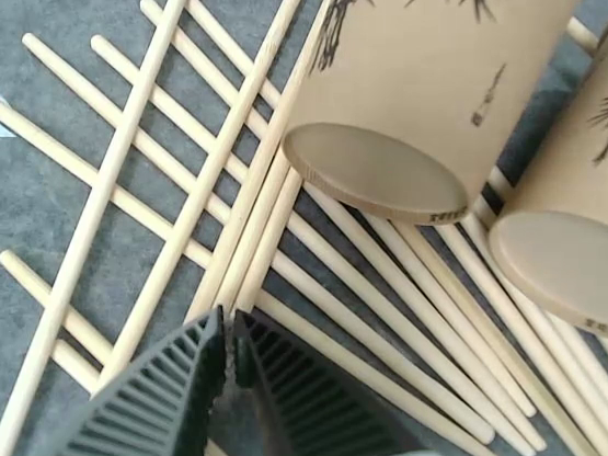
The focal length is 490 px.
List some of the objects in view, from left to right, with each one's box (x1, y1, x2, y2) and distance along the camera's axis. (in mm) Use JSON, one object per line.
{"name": "wooden stick", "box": [2, 113, 484, 428], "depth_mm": 151}
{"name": "wooden stick", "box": [53, 339, 99, 392], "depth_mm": 139}
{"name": "wooden stick", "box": [365, 215, 536, 417], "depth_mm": 156}
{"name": "wooden stick", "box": [566, 16, 599, 56], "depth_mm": 179}

